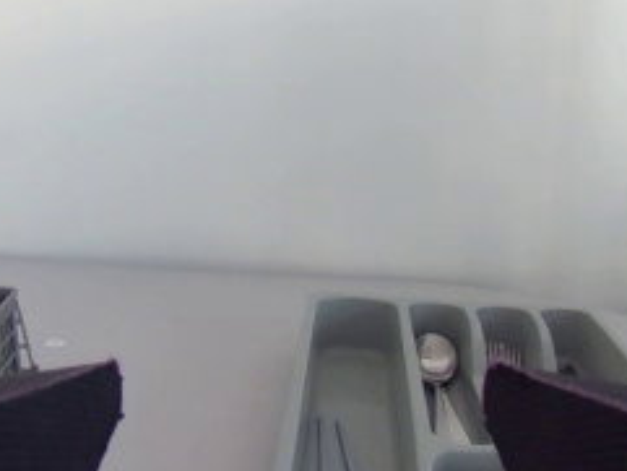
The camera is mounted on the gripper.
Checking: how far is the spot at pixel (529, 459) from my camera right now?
94 millimeters.
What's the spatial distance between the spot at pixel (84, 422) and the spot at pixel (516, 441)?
77 millimeters
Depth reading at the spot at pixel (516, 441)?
Close to 99 millimeters.
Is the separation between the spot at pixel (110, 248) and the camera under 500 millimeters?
No
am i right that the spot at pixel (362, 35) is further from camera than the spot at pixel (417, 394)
Yes
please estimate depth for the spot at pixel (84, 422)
The spot at pixel (84, 422) sits about 94 millimeters away.
